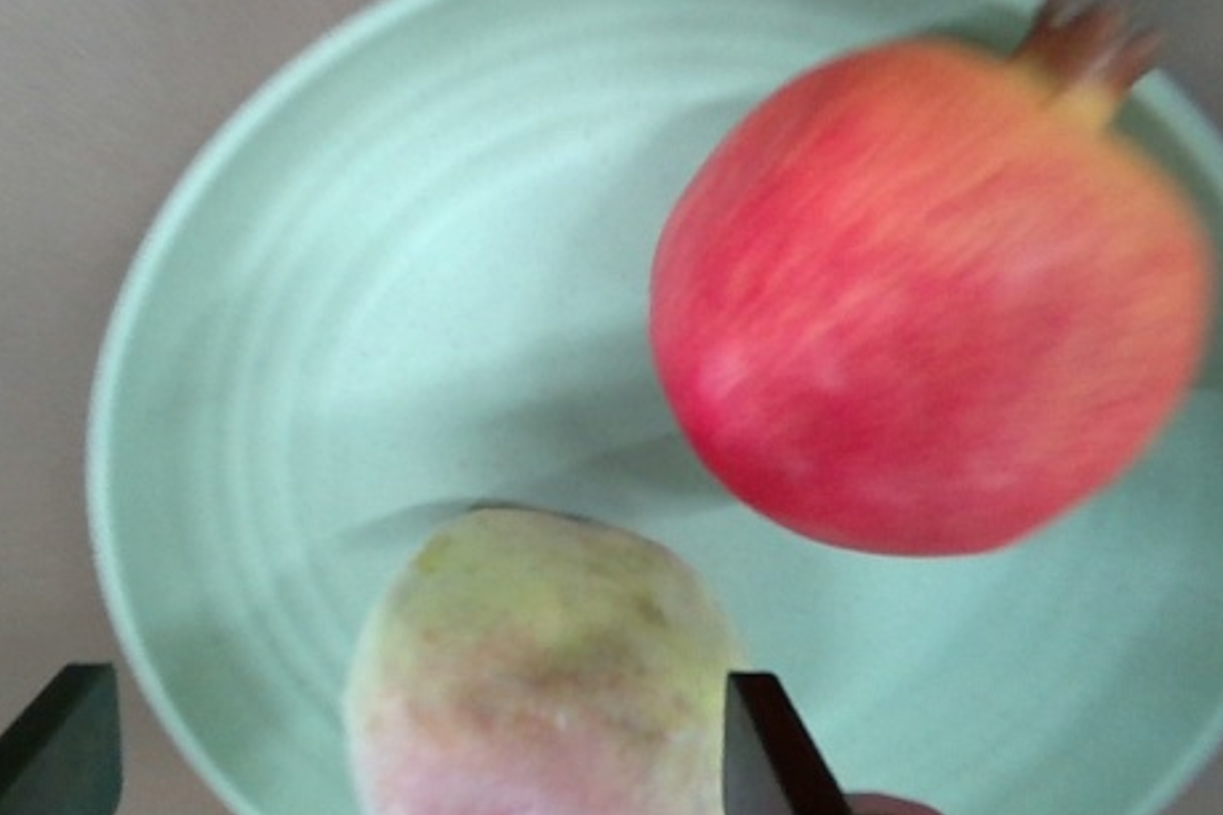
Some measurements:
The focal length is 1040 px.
Which side of the frame should the arm head for if it wants to touch the fruit located at <933, 288>: right or left?

Right

Where would you grab the fruit located at <933, 288>, its left or right side, to pull it in toward the middle of the image?

Left

After a vertical flip (top swapped with bottom), which half of the image would the part of the green plate located at <377, 328> be in, left or right?

Left

Which side edge of the frame is the green plate located at <377, 328> closest to: left or right?

Left

